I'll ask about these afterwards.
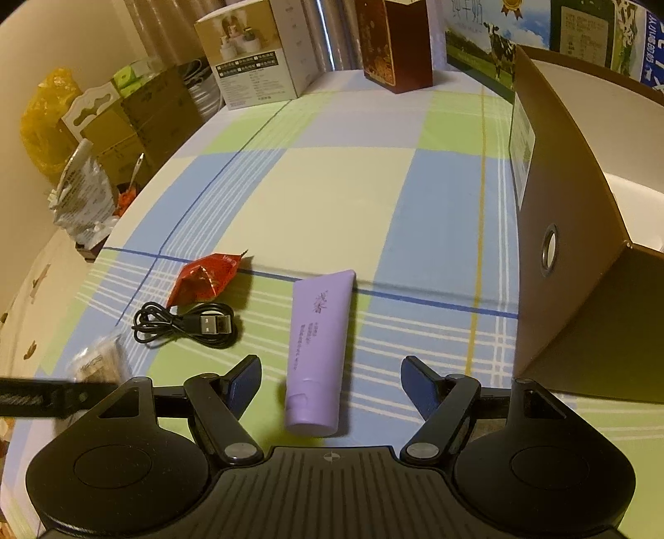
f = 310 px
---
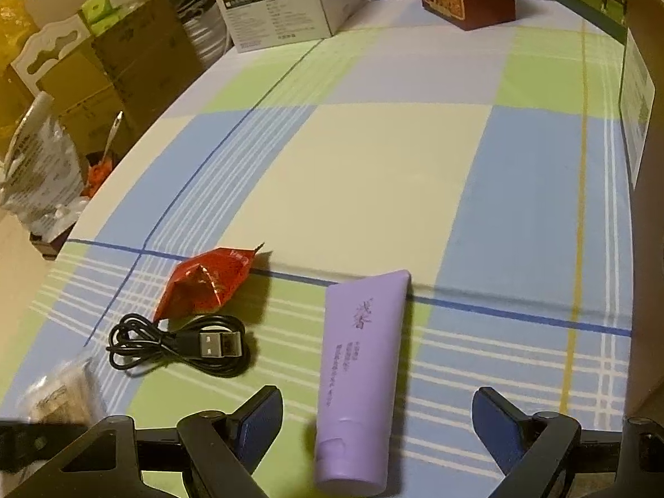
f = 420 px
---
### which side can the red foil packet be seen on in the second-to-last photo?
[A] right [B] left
B

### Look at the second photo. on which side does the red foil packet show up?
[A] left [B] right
A

